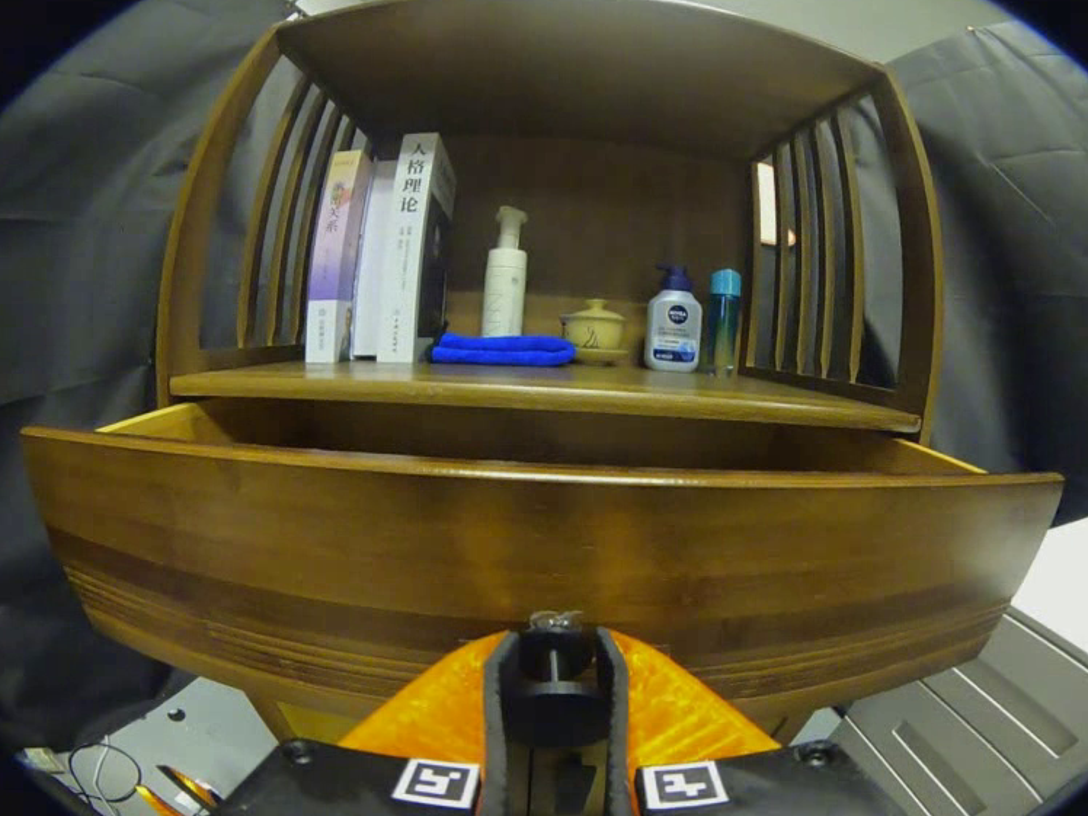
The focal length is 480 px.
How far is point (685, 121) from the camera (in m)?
0.434
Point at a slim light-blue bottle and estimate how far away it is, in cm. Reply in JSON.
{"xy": [723, 320], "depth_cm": 50.9}
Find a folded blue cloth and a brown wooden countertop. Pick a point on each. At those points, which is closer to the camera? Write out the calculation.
Folded blue cloth: pixel (502, 351), depth ≈ 43.2 cm
Brown wooden countertop: pixel (559, 392), depth ≈ 26.6 cm
Depths: 26.6 < 43.2
Answer: brown wooden countertop
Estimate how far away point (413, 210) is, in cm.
36.9
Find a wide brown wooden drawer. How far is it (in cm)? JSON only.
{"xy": [543, 549], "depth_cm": 14.7}
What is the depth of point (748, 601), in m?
0.156
